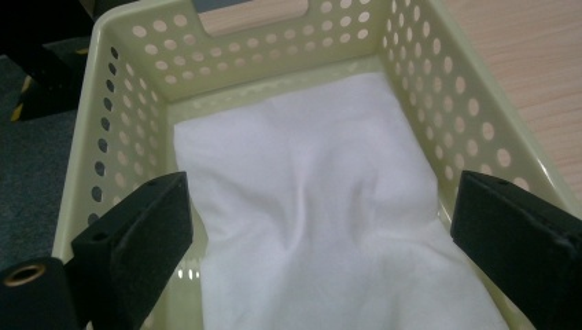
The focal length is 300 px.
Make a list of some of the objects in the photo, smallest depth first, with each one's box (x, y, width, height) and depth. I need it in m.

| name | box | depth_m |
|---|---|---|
| white cloth | [174, 73, 333, 257] | 0.175 |
| light green plastic basket | [54, 0, 528, 329] | 0.233 |

